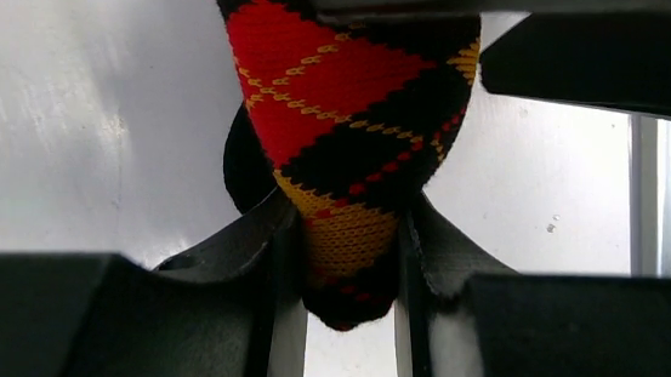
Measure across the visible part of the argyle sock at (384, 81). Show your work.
Actual size: about 5.2 cm
Edge pixels: (251, 126), (478, 50)
Apparent size = sqrt((478 - 251)^2 + (126 - 50)^2) = 239 px
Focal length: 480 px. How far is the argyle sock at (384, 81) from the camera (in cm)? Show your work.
Distance = focal length * actual size / apparent size = 480 * 5.2 / 239 = 10.4 cm
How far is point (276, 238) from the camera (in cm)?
8.8
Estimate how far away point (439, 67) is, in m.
0.097
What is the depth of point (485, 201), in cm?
18.5
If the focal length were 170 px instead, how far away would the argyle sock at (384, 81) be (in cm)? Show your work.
Distance = focal length * actual size / apparent size = 170 * 5.2 / 239 = 3.7 cm
